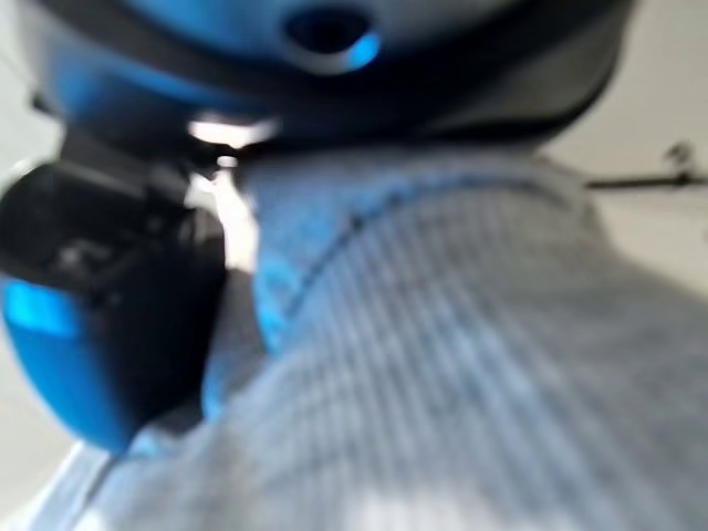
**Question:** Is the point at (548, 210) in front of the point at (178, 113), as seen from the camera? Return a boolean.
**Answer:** False

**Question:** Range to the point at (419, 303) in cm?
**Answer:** It's about 6.6 centimeters away.

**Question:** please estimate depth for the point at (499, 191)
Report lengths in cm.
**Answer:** 7.2 centimeters.

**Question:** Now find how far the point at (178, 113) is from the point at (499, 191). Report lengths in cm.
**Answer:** Roughly 6.2 centimeters.

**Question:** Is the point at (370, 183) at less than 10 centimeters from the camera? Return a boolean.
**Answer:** True

